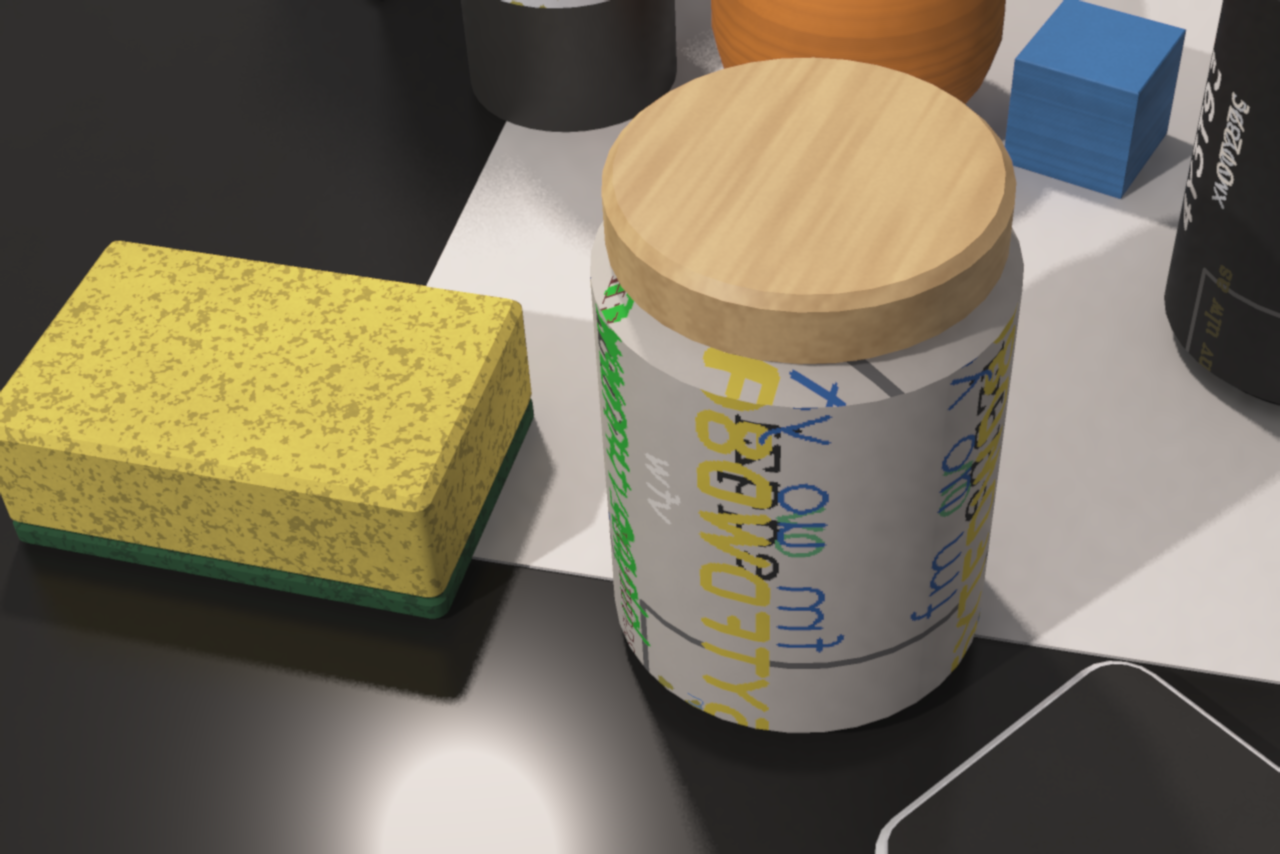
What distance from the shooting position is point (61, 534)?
419mm

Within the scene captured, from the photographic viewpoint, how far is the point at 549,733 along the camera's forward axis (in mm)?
383

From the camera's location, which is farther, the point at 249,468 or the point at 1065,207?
the point at 1065,207

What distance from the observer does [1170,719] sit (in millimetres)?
369

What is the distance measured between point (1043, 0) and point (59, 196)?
29.1cm

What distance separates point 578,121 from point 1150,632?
221 millimetres

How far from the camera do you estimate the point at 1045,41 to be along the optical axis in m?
0.492

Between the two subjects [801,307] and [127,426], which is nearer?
[801,307]

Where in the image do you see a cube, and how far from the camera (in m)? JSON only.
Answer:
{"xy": [1093, 96], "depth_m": 0.482}

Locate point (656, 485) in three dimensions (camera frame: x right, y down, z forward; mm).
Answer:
(3, 10, 340)

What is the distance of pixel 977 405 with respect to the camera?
0.327 m

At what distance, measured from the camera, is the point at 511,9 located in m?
0.505

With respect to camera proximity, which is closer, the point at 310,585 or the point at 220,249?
the point at 310,585

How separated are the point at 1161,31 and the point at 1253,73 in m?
0.108

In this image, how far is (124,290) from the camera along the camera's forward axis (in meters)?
0.431

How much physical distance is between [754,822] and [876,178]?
12.8cm

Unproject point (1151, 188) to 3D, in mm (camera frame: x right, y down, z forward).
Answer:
(135, -63, 500)

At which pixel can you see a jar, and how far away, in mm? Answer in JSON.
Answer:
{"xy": [804, 385], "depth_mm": 310}

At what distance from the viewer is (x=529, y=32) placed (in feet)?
1.667
